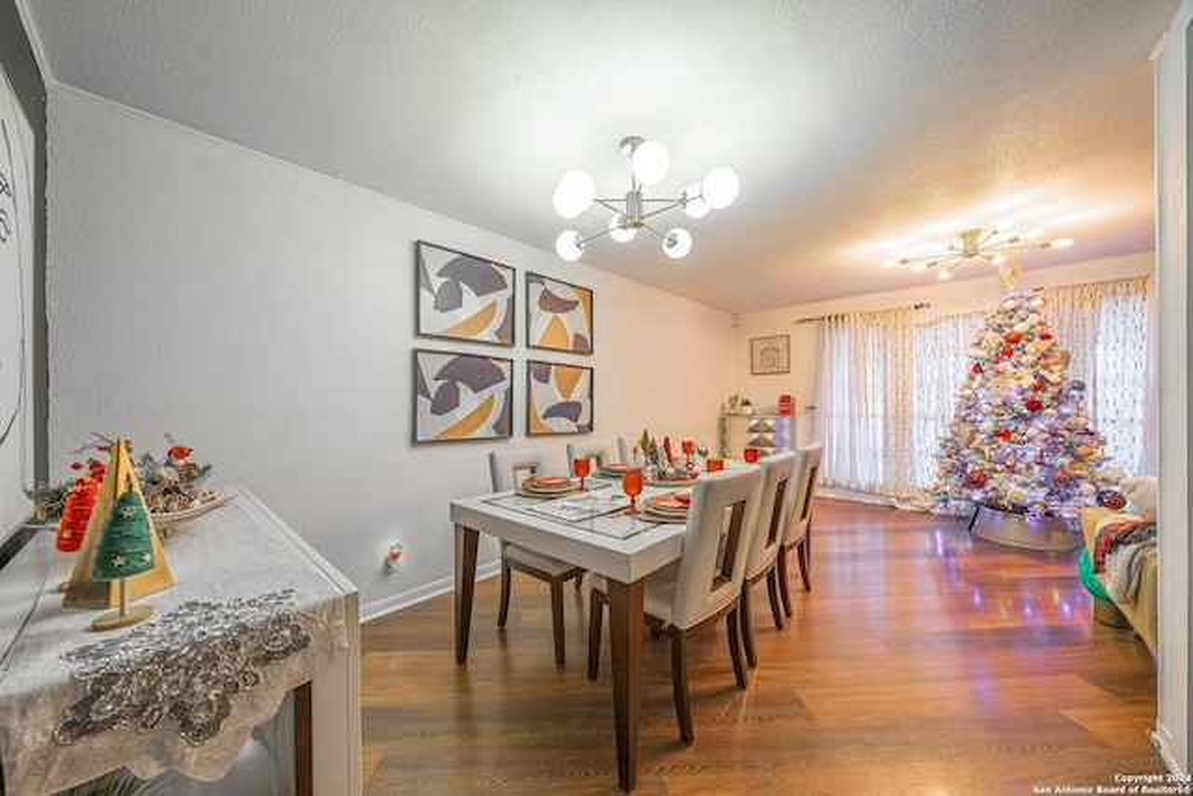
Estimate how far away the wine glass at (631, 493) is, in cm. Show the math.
Opposite edges: (632, 467), (632, 514)
True size ≈ 18.7 cm
Size in the image = 514 − 467 = 47 px
Focal length ≈ 420 px
Distance from the camera = focal length × true size ÷ size in the image = 420 × 18.7 ÷ 47 = 167.1 cm
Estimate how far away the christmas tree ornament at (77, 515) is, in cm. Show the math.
Opposite edges: (88, 477), (63, 553)
True size ≈ 18.8 cm
Size in the image = √((88 − 63)² + (553 − 477)²) = 80 px
Distance from the camera = focal length × true size ÷ size in the image = 420 × 18.8 ÷ 80 = 98.7 cm
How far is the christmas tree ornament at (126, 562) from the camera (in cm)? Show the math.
Opposite edges: (128, 478), (125, 626)
True size ≈ 25.1 cm
Size in the image = √((128 − 125)² + (626 − 478)²) = 148 px
Distance from the camera = focal length × true size ÷ size in the image = 420 × 25.1 ÷ 148 = 71.2 cm
